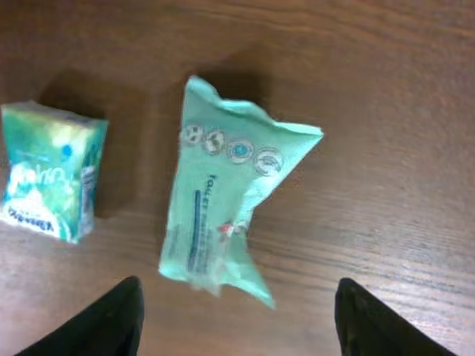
Prompt: Seen in this image, does the gripper lie left or right of the smaller green tissue pack at [50, 171]?
Response: right

Prompt: Which horizontal direction in the frame leads the light green wipes packet at [226, 198] to the smaller green tissue pack at [50, 171]?
Response: left

